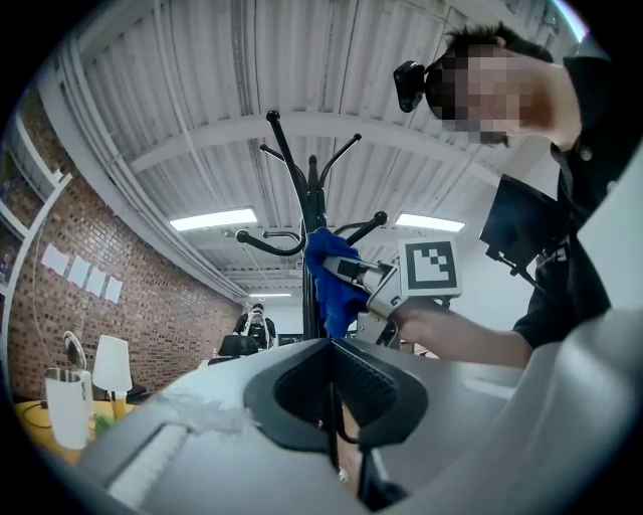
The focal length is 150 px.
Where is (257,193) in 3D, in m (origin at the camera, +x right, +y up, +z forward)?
(-0.986, 0.969, 1.891)

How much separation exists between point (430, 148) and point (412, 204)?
1187 mm

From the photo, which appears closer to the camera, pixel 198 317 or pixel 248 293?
pixel 198 317

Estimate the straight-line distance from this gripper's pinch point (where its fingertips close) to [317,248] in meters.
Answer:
0.139

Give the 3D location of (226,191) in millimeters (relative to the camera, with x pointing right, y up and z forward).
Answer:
(-1419, 997, 1763)

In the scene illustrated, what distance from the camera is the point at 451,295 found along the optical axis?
0.431ft

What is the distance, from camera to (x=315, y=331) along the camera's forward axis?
0.206 meters

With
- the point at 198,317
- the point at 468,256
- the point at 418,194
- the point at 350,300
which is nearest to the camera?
the point at 350,300

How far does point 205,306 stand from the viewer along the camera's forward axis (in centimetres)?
306.5

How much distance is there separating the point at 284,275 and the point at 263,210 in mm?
1870

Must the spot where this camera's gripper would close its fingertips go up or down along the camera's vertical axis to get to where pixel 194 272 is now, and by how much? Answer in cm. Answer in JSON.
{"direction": "down", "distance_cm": 14.3}

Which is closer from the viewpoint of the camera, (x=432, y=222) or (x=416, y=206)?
(x=432, y=222)

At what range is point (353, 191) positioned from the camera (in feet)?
6.655

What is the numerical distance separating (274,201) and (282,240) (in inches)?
26.51

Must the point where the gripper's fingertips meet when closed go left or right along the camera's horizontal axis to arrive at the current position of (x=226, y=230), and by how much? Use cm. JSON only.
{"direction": "left", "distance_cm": 133.3}

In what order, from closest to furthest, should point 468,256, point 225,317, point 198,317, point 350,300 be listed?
point 350,300
point 468,256
point 198,317
point 225,317

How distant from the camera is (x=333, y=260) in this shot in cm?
22.4

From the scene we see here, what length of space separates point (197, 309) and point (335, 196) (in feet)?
12.317

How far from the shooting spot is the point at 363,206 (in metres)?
2.309

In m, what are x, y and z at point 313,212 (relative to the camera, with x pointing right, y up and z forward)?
(-0.030, 0.103, 0.301)

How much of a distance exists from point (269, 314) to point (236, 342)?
13.597 feet

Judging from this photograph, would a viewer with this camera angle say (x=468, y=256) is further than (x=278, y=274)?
No

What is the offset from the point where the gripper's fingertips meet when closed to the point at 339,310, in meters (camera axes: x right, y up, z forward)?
(0.007, -0.012, 0.095)

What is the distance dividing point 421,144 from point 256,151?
1.752 meters

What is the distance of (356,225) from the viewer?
1.215ft

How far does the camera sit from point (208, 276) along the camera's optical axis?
3.117m

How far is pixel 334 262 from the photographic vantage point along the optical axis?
223 millimetres
